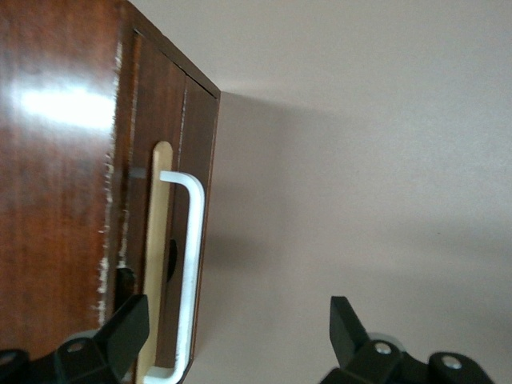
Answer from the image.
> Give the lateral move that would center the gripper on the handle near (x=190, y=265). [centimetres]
3.9 cm to the left or so.
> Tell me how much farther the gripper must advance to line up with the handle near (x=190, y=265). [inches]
Approximately 2.4 in.
